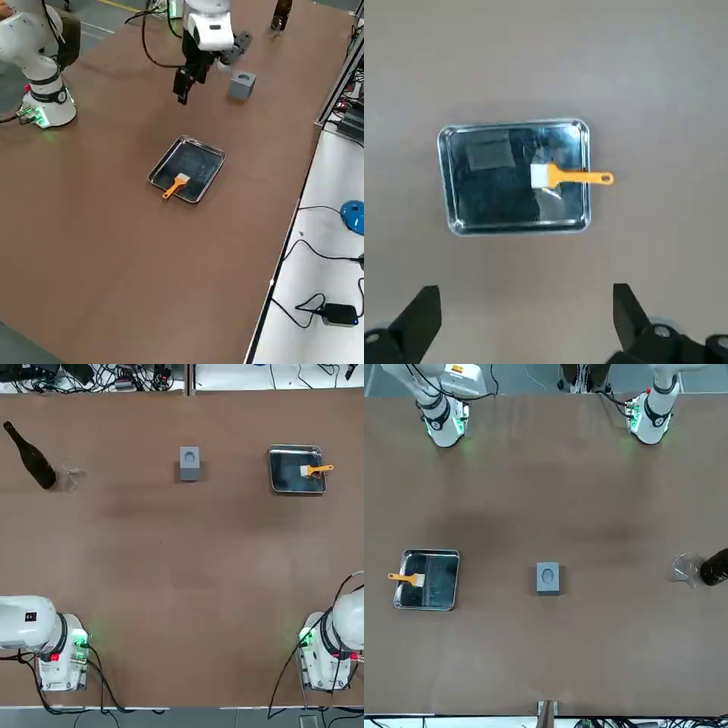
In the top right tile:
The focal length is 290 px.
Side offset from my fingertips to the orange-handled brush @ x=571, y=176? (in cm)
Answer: Right by 5.3 cm.
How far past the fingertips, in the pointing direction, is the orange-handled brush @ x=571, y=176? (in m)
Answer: 0.372 m.
